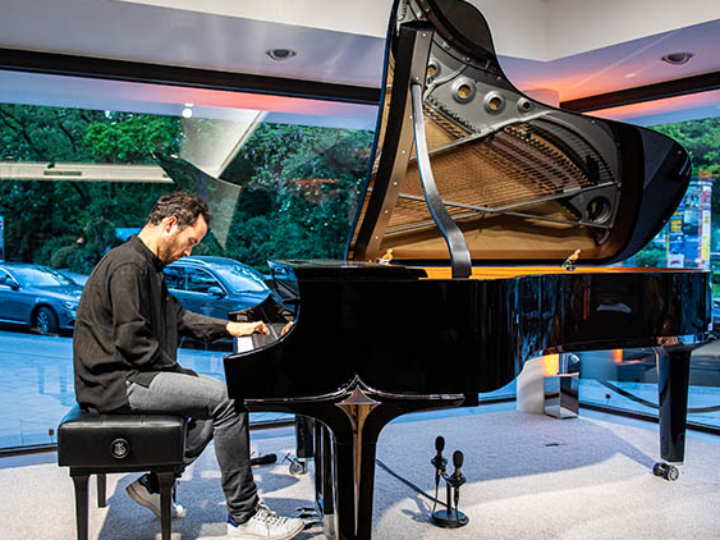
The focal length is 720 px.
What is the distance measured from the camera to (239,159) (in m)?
4.62

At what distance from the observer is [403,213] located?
332cm

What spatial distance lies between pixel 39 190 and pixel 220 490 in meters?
2.02

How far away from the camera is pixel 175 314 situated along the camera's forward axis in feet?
10.5

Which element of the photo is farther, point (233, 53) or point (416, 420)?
point (416, 420)

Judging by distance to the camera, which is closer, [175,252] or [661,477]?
[175,252]

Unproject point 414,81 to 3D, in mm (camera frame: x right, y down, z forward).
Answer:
(225, -770, 2945)

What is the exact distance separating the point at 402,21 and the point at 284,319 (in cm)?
137

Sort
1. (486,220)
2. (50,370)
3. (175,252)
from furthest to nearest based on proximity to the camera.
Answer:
1. (50,370)
2. (486,220)
3. (175,252)

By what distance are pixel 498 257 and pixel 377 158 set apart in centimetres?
100

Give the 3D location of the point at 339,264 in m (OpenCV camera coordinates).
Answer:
(-0.07, -0.02, 2.64)

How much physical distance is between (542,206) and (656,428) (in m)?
1.96

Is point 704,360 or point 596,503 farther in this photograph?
point 704,360

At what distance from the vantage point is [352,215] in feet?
16.2

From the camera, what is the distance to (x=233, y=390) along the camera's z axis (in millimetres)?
2217

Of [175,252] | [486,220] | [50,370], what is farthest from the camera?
[50,370]

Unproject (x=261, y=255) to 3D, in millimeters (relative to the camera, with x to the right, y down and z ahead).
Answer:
(-639, -96, 4682)

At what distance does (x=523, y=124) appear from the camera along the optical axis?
3.40m

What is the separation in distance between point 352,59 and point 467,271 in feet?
7.51

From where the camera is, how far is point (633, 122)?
5208mm

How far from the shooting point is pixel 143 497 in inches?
116

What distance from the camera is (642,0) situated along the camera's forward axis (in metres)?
3.91

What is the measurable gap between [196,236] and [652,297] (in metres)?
2.01
